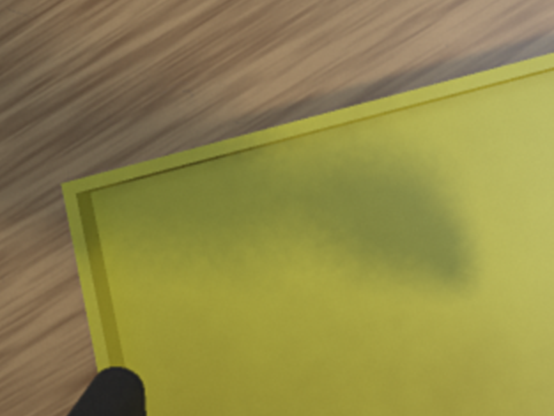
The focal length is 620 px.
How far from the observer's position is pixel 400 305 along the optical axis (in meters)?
0.21

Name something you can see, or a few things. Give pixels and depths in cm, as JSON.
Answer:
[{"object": "tray", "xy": [406, 338], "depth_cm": 20.6}]

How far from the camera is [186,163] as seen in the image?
0.21 meters

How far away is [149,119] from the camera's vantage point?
230 mm

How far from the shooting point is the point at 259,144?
0.680 feet

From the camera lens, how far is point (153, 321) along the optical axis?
0.23 meters

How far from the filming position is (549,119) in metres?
0.19

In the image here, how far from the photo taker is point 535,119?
0.19 metres
